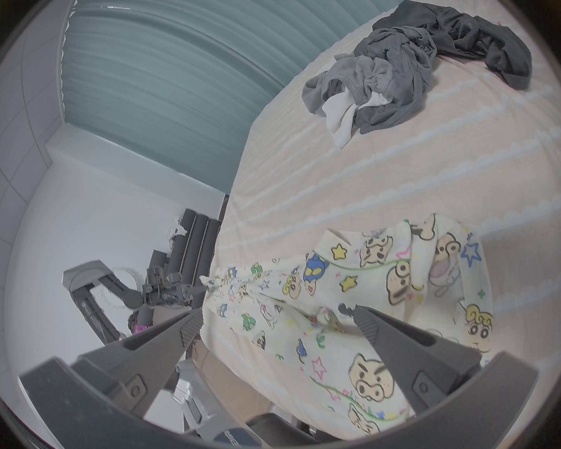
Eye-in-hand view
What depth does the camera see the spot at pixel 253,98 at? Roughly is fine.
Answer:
120 centimeters
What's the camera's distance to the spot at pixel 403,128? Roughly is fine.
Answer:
21 centimeters
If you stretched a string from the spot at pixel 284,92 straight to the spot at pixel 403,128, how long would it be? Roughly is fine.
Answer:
96 centimeters
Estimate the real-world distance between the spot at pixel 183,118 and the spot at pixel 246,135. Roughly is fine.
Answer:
70 centimeters
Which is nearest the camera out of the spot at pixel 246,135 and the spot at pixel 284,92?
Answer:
the spot at pixel 284,92
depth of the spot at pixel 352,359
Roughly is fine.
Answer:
12 centimeters
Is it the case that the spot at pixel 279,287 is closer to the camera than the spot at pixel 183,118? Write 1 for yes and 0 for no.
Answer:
1
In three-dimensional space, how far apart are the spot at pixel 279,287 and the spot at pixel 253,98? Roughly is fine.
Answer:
155 centimeters
